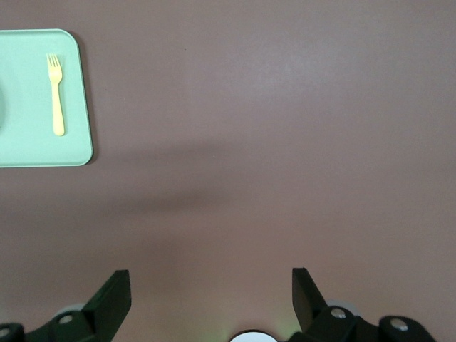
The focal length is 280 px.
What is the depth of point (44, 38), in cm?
52.8
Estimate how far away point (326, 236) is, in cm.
61.8
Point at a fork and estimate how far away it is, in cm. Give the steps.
Location: (54, 68)
Endpoints: (53, 54), (60, 135)
Size in pixels = sqrt((60 - 53)^2 + (135 - 54)^2) = 81 px
Physical size: about 16.0 cm
Distance = focal length * physical size / size in pixels = 280 * 16.0 / 81 = 55.3 cm
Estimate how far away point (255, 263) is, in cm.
64.1
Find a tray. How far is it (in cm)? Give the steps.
Location: (29, 142)
Endpoints: (43, 30), (46, 165)
Size in pixels = sqrt((46 - 43)^2 + (165 - 30)^2) = 135 px
Physical size: about 27.0 cm
Distance = focal length * physical size / size in pixels = 280 * 27.0 / 135 = 56.0 cm
